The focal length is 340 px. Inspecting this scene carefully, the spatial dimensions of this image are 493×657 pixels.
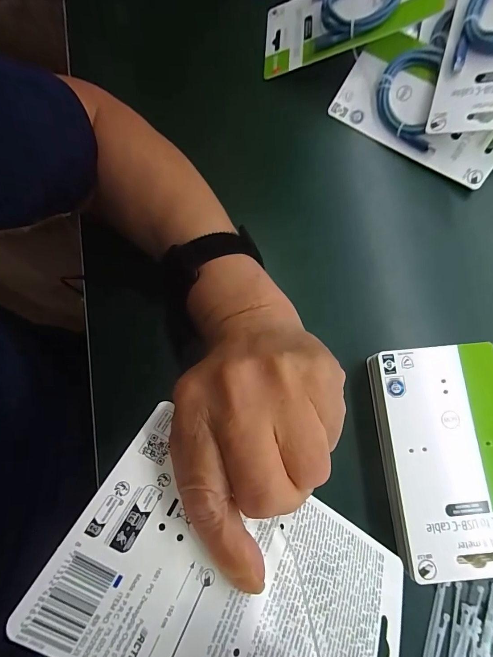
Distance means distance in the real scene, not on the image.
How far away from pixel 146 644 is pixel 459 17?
53.1 centimetres

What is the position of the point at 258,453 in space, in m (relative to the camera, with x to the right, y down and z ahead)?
(0.005, 0.052, 0.132)

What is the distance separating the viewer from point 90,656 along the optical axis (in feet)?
0.351

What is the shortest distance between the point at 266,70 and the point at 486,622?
568mm

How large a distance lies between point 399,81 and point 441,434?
1.174 ft

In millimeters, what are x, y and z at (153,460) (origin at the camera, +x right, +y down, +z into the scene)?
(-41, 61, 149)

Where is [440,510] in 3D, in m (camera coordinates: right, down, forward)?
(0.152, 0.145, 0.247)

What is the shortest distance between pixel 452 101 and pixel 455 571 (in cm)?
41.9

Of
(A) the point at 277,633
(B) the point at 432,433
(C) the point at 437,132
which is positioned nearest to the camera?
(A) the point at 277,633

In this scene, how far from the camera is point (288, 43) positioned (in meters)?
0.425

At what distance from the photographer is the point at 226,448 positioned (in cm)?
13.5

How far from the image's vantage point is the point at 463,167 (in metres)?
0.363

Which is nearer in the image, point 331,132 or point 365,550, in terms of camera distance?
point 365,550

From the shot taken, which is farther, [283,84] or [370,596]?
[283,84]

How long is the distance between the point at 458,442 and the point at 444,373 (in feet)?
0.187

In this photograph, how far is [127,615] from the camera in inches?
4.58

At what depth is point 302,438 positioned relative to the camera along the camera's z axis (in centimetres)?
14.2

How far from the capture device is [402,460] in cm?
26.2

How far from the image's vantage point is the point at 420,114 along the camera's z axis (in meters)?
0.373

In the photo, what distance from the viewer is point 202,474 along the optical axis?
0.437 feet

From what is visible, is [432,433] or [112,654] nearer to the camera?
[112,654]

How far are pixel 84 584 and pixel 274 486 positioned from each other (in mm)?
77

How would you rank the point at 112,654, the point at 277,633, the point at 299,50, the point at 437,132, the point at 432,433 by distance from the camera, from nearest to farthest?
the point at 112,654, the point at 277,633, the point at 432,433, the point at 437,132, the point at 299,50
